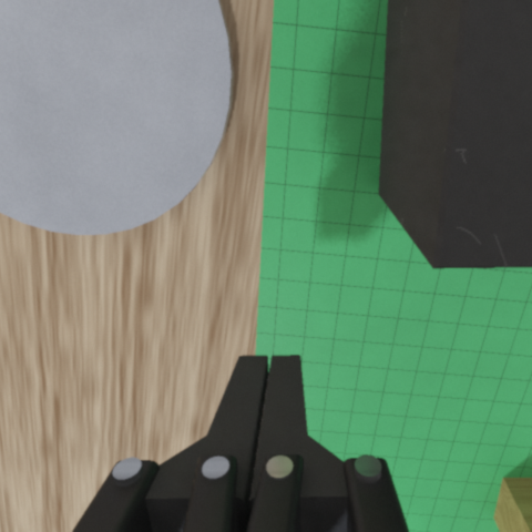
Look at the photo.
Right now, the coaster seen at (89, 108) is 9.5 centimeters from the gripper tips.
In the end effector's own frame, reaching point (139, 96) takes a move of 3.9 centimeters left, 7.2 centimeters up and 3.7 centimeters forward.
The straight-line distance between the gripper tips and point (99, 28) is 10.7 centimeters.
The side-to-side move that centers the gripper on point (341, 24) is 2.0 centimeters right.
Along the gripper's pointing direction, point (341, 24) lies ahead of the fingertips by 4.0 centimeters.
